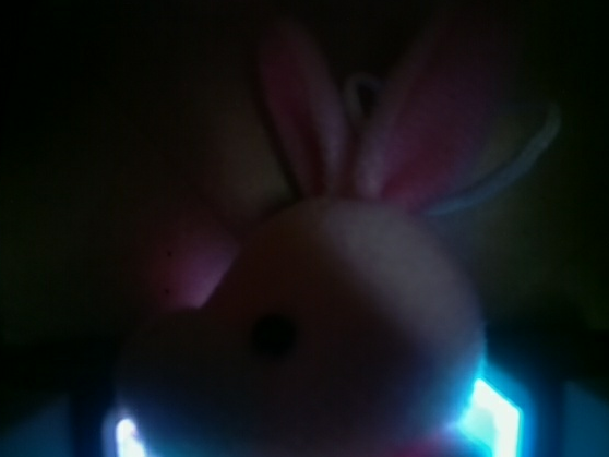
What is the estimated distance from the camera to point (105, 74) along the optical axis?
60mm

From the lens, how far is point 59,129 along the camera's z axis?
6.0 centimetres

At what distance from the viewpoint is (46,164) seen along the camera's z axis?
0.198 ft

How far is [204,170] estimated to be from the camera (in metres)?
0.062

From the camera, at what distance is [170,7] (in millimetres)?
58

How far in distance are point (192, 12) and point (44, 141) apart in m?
0.034

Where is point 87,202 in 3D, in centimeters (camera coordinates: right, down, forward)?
(-3.8, -0.5, 6.1)

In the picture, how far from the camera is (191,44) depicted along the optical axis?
59 mm

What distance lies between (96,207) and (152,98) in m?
0.021

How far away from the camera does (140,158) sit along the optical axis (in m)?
0.062

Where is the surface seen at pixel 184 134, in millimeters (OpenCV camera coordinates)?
(-21, -16, 62)

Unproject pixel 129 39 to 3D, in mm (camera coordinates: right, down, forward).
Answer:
(-29, -32, 59)

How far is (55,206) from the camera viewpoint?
6.1cm

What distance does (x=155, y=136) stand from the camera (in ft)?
0.202
